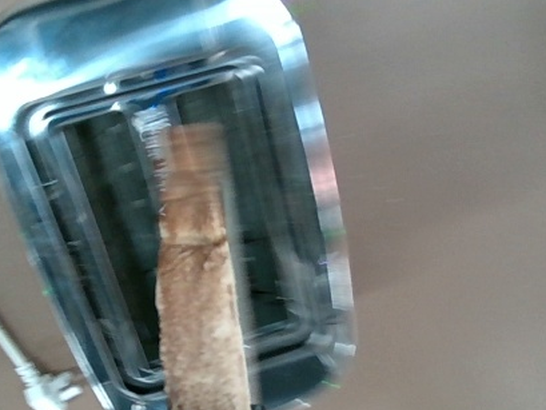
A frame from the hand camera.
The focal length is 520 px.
Judging from the image, how far is the spot at (337, 48) from the spot at (164, 119)?
A. 7.8 centimetres B. 23.1 centimetres C. 13.4 centimetres D. 4.5 centimetres
B. 23.1 centimetres
The spot at (164, 119) — depth?
A. 15.0 centimetres B. 9.3 centimetres C. 5.8 centimetres D. 24.2 centimetres
D. 24.2 centimetres
Determine whether the spot at (136, 120) or the spot at (337, 48) is closer to the camera.
A. the spot at (337, 48) B. the spot at (136, 120)
B. the spot at (136, 120)
Estimate the true distance between the spot at (136, 120) and the spot at (91, 226).
A. 2.2 centimetres B. 1.4 centimetres C. 3.5 centimetres D. 5.6 centimetres
D. 5.6 centimetres
